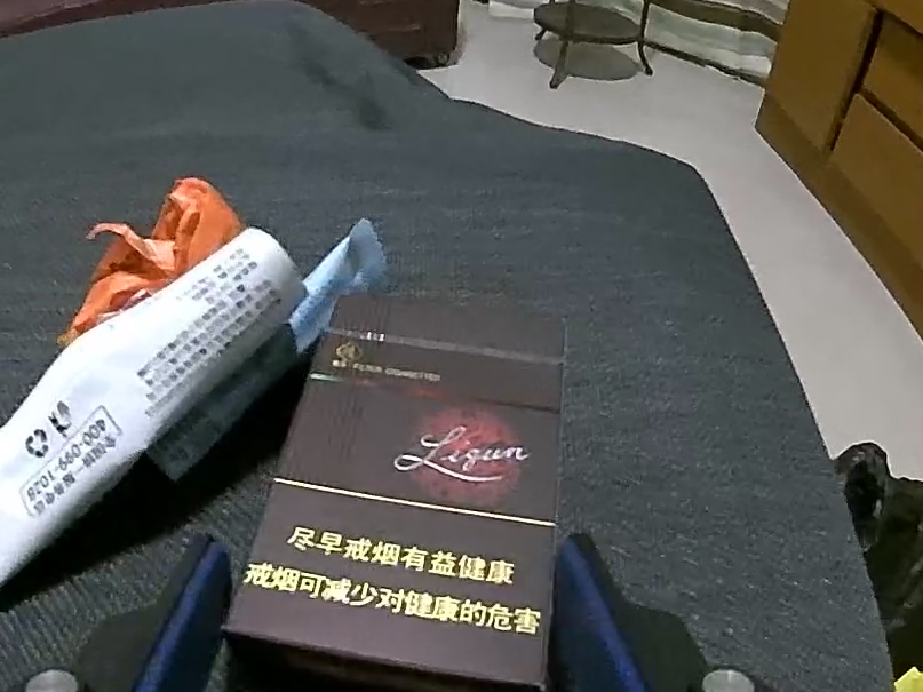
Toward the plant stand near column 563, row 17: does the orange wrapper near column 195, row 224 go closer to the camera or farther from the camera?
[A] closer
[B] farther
[B]
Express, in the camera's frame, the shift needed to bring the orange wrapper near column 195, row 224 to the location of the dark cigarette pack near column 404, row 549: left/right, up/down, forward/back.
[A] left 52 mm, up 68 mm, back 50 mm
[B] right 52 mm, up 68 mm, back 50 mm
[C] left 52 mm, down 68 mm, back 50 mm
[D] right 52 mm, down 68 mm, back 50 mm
[D]
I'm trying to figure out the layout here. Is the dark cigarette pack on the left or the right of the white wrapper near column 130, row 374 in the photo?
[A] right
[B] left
[A]
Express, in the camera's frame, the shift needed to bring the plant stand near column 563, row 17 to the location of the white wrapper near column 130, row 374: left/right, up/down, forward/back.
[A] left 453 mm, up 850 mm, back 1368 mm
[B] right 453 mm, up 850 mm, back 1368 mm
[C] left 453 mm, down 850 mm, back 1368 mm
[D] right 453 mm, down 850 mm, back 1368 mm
[C]
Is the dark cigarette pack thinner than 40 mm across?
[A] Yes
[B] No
[B]
